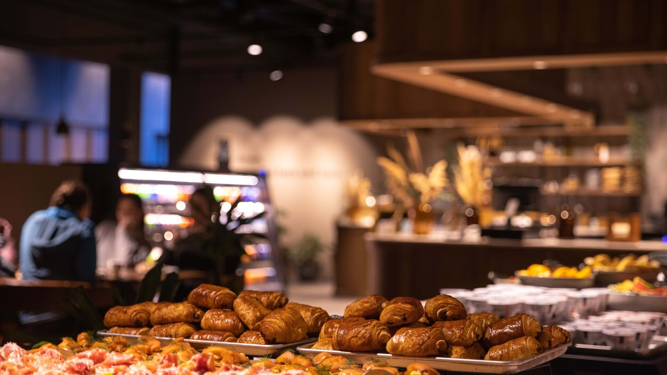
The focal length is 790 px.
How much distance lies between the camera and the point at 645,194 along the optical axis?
1148 cm

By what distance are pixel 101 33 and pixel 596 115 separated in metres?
7.53

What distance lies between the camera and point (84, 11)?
11195 millimetres

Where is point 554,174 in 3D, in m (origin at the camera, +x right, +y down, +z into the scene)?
(3.40, -0.21, 12.09)

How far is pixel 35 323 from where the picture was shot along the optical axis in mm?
5875

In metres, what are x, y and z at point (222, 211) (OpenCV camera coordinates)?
(-0.84, 0.18, 5.97)

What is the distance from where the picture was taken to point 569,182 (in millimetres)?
11562

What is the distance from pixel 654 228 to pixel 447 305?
9.60m

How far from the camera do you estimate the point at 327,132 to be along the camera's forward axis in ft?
45.1

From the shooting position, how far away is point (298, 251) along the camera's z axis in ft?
44.4

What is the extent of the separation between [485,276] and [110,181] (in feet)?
12.6

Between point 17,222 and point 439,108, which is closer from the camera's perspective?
point 17,222

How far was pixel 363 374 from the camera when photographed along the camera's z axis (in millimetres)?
1795

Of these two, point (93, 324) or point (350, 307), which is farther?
point (93, 324)

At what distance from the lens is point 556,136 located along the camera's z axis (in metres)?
12.1

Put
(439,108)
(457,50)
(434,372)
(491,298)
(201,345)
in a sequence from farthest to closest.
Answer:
(439,108) → (457,50) → (491,298) → (201,345) → (434,372)

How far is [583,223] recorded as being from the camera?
431 inches

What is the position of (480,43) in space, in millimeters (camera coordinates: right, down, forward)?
(945, -925, 5059)

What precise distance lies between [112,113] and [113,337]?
429 inches

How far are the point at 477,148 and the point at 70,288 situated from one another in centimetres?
849

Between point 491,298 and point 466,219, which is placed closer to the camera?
point 491,298

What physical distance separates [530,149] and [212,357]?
1111 cm

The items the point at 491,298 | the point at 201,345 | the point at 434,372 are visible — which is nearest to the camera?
the point at 434,372
